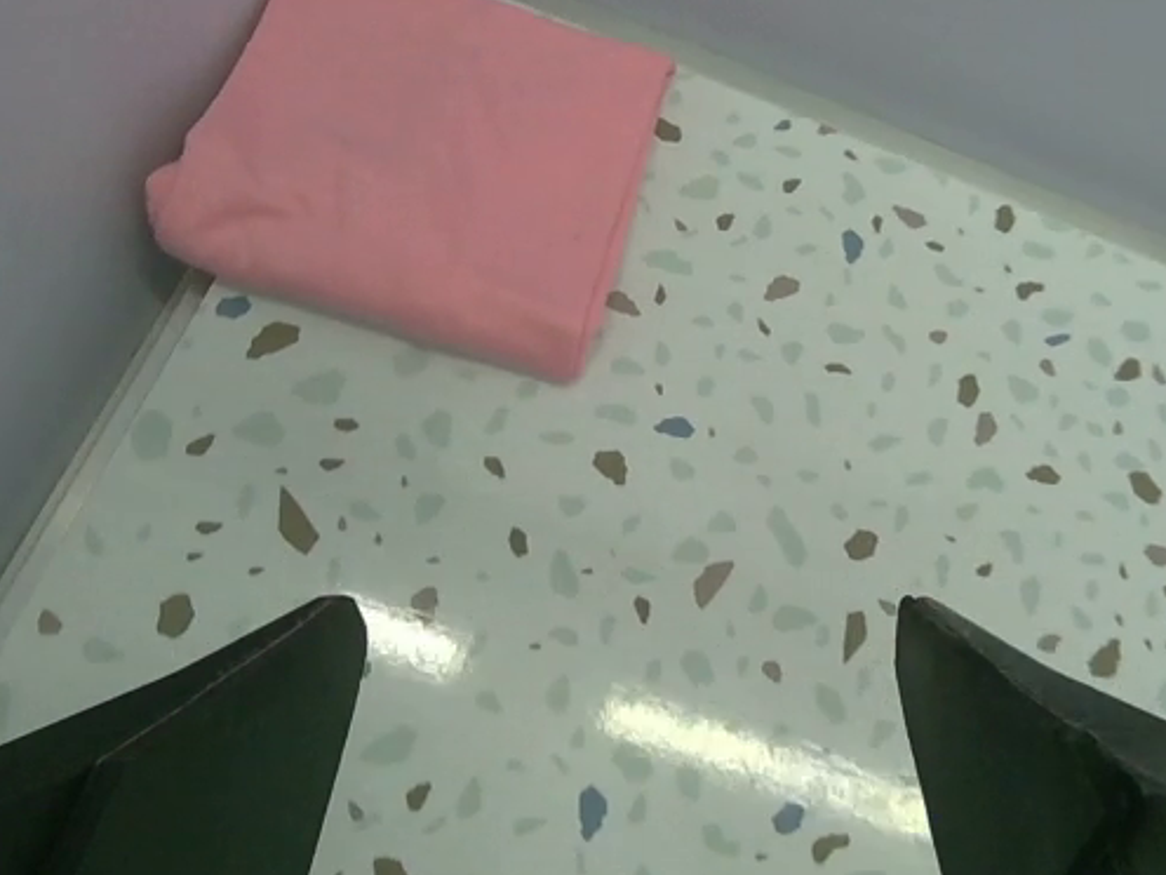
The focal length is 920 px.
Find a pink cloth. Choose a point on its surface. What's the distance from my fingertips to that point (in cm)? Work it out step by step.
Where the fingertips would meet: pixel (624, 615), depth: about 14.8 cm
Pink cloth: pixel (417, 151), depth: about 45.2 cm
Forward = object depth - fingertip depth = 45.2 - 14.8 = 30.4 cm
Right of the fingertips: about -12.0 cm
Down from the fingertips: about -17.9 cm
Total distance = sqrt(forward^2 + right^2 + down^2) = sqrt(30.4^2 + (-12.0)^2 + (-17.9)^2) = 37.3 cm
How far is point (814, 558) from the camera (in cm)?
45.3
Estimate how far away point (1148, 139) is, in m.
0.52
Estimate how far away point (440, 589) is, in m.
0.41
